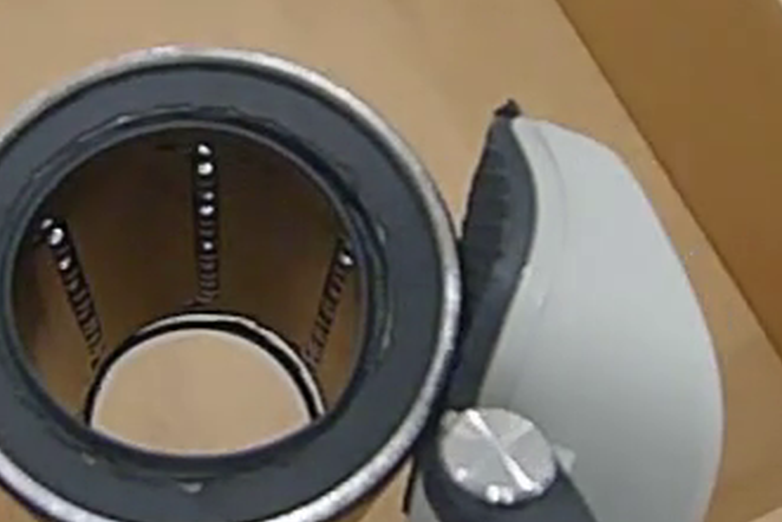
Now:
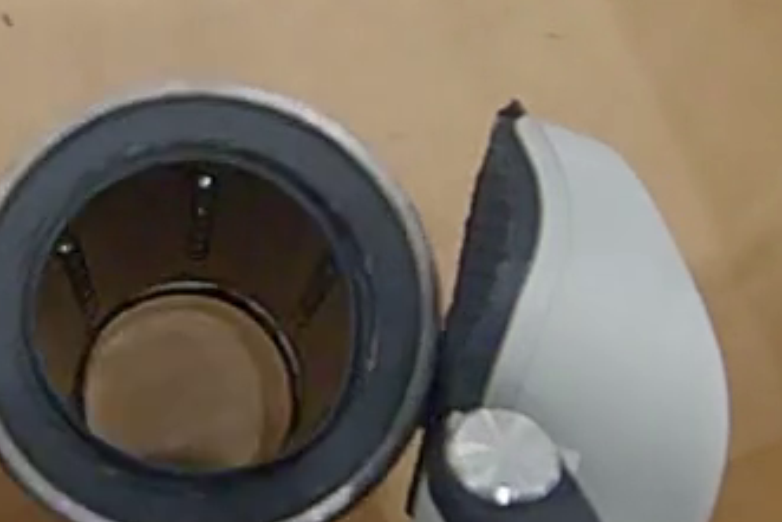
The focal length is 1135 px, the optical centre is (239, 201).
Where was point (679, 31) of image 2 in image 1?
hidden
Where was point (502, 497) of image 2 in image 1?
on the gripper
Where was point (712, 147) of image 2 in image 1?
hidden
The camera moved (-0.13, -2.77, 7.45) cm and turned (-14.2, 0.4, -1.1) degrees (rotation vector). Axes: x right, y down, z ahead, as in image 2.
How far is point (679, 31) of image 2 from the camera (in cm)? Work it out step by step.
Same point in image 1: hidden, so can't triangulate
Depth: about 20.8 cm
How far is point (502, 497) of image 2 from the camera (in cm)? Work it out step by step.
Same point in image 1: it moves with the camera, so can't triangulate
Depth: about 8.6 cm
